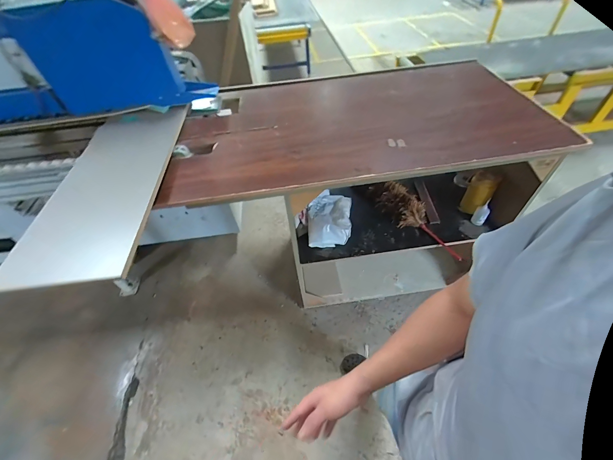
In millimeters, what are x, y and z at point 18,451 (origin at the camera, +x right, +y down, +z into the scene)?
(-1244, 956, 1195)

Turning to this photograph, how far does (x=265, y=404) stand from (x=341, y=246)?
0.780 m

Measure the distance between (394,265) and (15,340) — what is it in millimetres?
2082

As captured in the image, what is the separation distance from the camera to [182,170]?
0.906 meters

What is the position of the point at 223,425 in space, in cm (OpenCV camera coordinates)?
(-35.2, 83.2, 117.8)

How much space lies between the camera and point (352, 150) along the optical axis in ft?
3.023

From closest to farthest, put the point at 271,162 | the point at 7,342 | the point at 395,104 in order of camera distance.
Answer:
the point at 271,162 < the point at 395,104 < the point at 7,342

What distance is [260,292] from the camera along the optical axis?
1579 millimetres

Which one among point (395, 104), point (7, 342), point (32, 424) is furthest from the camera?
point (7, 342)

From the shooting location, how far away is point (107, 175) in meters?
1.037

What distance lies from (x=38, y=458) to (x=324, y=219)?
156.1cm

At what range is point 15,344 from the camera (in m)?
1.471

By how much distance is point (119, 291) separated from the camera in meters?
1.600

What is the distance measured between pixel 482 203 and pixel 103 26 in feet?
5.154

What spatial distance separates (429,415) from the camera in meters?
0.425

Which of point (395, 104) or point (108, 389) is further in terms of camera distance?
point (108, 389)

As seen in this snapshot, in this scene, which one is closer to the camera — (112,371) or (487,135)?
(487,135)

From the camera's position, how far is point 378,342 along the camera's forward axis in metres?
1.355

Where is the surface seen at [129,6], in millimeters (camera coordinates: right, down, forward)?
(-555, -701, 869)

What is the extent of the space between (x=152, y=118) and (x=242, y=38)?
150.9cm

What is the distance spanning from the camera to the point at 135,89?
1.101 meters

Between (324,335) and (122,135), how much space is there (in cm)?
124.7

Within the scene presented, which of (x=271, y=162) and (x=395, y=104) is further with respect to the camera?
(x=395, y=104)
